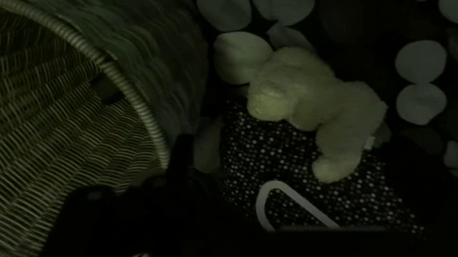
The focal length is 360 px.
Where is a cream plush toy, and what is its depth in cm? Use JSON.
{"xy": [316, 103], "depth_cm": 41.6}
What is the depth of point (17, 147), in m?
0.42
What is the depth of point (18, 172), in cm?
41.4
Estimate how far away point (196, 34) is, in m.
0.42
